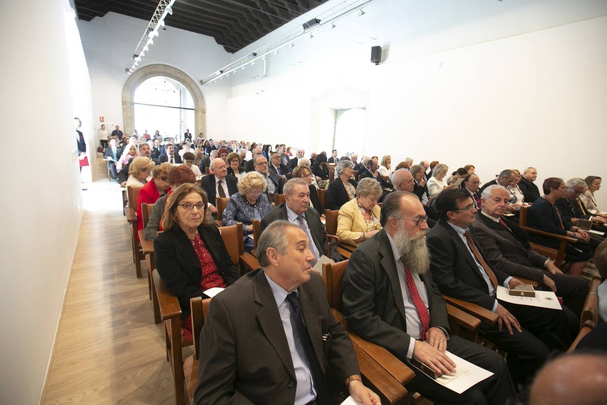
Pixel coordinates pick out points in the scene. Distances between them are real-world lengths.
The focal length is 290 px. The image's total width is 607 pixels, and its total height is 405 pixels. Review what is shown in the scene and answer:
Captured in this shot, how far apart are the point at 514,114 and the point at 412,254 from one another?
702 cm

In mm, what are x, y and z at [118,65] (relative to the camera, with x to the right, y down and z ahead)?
(-10122, -7483, 16141)

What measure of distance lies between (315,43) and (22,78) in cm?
1227

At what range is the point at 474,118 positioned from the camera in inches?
297

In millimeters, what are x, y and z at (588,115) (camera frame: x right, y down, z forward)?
(5670, -1723, 5859)

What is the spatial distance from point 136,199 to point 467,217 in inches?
158

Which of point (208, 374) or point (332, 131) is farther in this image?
point (332, 131)

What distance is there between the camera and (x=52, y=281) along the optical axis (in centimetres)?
240

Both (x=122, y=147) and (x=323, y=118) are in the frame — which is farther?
(x=323, y=118)

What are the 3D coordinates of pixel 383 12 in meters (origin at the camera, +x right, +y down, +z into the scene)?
(2.62, -6.20, 9.61)

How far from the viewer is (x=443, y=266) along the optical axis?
2164 mm

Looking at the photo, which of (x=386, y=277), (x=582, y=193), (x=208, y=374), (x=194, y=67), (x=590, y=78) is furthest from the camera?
(x=194, y=67)

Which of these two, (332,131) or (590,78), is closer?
(590,78)

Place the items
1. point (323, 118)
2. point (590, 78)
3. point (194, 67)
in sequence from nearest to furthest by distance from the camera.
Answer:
point (590, 78), point (323, 118), point (194, 67)

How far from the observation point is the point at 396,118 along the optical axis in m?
9.34

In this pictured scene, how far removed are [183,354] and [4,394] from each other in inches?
48.9

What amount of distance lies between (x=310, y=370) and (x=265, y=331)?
1.10 feet

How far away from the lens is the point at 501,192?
108 inches

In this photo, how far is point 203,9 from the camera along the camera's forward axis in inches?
562

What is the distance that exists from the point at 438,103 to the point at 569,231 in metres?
5.54

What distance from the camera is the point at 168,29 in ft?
56.6

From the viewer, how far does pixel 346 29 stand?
1088 centimetres

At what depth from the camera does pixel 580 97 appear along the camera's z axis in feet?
19.5
